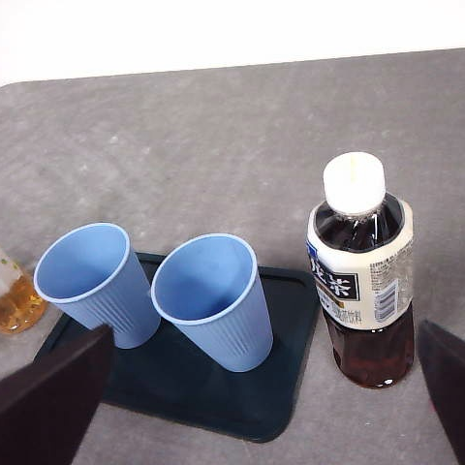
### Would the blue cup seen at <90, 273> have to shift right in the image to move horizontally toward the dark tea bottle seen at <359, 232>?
yes

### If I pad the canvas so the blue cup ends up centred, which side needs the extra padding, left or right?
left

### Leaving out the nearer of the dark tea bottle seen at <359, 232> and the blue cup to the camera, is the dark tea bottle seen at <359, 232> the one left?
no

